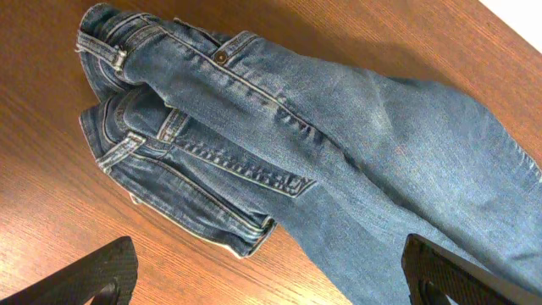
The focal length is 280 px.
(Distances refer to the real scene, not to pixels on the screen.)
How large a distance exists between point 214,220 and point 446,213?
9.45 inches

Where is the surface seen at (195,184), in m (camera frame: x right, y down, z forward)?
(-0.069, 0.028, 0.248)

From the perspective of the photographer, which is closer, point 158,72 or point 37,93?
point 158,72

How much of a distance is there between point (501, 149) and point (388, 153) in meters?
0.17

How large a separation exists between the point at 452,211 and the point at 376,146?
0.422 feet

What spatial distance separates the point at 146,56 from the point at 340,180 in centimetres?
17.5

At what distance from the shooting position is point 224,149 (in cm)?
21.6

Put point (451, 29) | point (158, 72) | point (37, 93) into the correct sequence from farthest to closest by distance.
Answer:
point (451, 29)
point (37, 93)
point (158, 72)

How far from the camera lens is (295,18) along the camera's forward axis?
29.8cm

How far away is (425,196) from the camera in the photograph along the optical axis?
10.83 inches

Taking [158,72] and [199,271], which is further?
[199,271]

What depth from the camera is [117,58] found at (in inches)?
7.66

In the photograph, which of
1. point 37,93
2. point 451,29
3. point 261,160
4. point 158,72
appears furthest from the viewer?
point 451,29

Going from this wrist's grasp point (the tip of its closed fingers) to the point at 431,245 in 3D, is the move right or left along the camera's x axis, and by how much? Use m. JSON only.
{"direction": "right", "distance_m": 0.049}

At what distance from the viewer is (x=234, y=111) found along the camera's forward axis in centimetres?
20.6

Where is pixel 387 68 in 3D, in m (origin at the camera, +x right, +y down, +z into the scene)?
(0.133, -0.098, 0.315)

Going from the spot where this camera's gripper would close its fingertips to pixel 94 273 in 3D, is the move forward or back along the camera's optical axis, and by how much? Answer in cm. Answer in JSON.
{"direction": "back", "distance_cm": 2.2}

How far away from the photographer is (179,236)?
291 mm

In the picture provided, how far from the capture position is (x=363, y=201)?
235 millimetres

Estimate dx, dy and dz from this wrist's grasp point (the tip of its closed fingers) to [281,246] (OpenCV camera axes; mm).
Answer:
(12, 70, 211)

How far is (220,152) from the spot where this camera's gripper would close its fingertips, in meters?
0.13

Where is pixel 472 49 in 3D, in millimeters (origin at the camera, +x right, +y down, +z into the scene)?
(243, -125, 328)

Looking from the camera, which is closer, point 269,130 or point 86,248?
point 269,130

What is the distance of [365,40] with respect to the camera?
0.31 meters

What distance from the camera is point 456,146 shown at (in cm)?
28.1

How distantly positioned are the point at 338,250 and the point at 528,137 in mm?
289

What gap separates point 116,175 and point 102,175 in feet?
0.18
